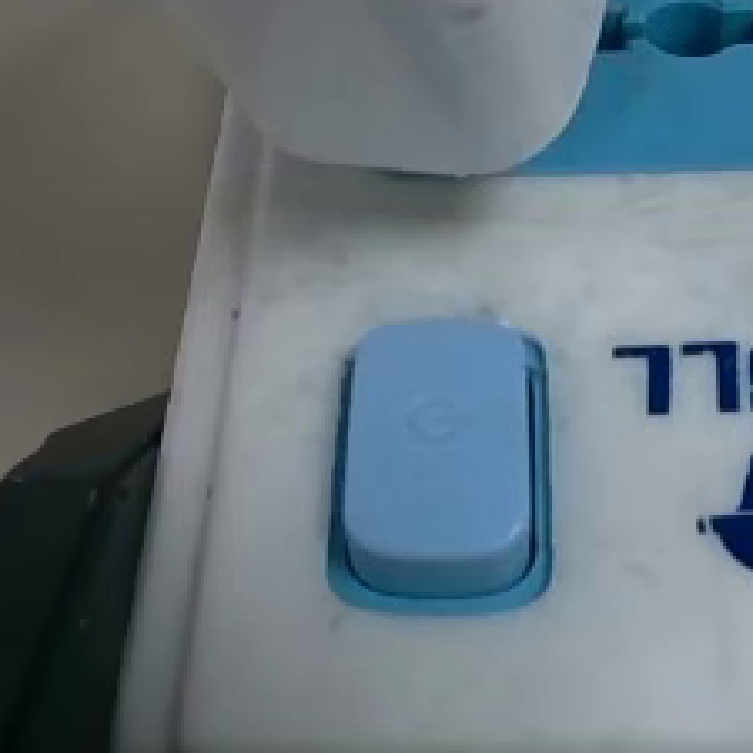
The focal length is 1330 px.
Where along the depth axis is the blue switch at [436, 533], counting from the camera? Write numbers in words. Seventy-three millimetres.
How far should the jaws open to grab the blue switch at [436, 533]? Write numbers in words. Twelve millimetres.
